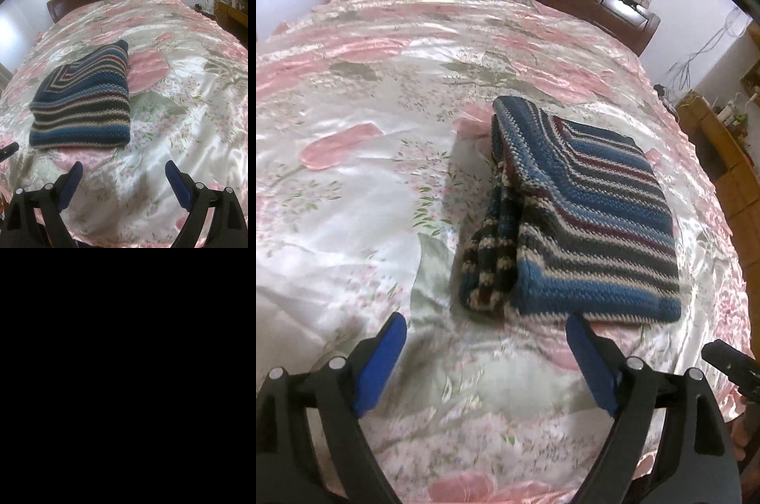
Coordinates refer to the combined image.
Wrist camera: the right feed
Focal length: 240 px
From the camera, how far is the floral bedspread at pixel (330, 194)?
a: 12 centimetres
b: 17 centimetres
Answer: b
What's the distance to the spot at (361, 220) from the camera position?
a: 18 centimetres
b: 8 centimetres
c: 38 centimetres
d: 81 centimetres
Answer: a
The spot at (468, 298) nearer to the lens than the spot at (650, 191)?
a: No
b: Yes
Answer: b
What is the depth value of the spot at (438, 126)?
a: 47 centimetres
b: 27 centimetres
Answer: b
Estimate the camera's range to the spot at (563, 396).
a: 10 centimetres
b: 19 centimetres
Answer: b
